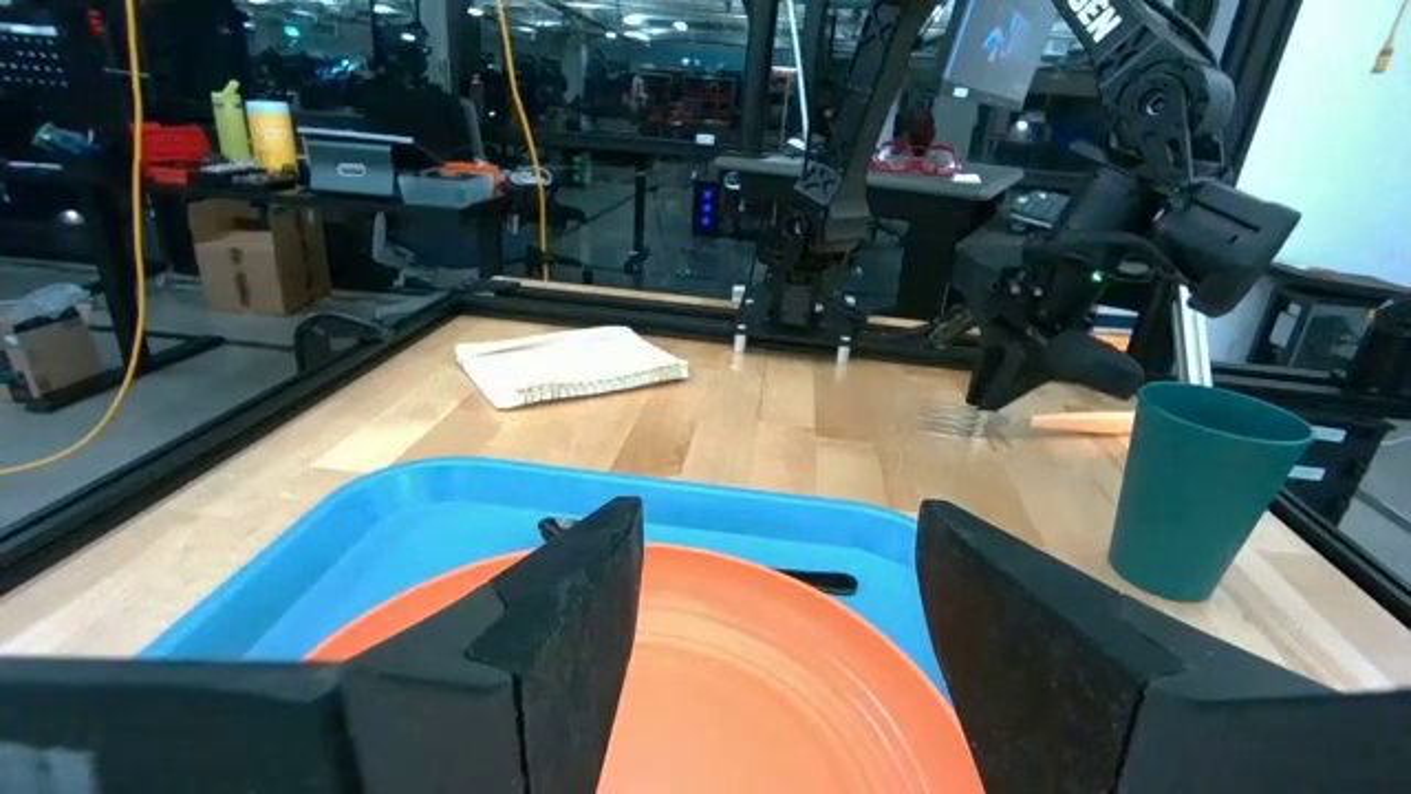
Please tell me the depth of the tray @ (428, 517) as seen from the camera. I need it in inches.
17 in.

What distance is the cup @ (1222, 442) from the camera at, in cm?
37 cm.

